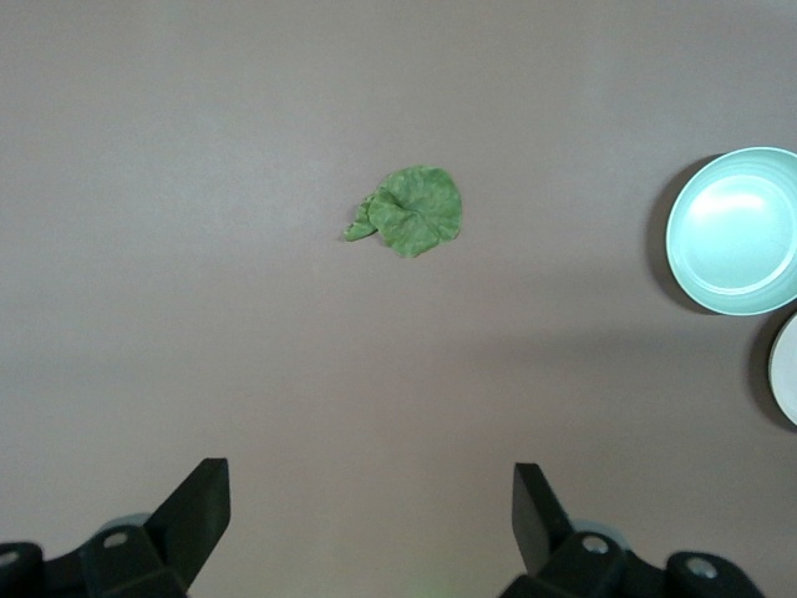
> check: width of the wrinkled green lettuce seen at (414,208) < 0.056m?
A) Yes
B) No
B) No
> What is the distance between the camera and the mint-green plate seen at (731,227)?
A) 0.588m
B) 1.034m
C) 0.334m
A) 0.588m
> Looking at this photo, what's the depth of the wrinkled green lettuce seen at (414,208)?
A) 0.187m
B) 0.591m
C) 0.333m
B) 0.591m
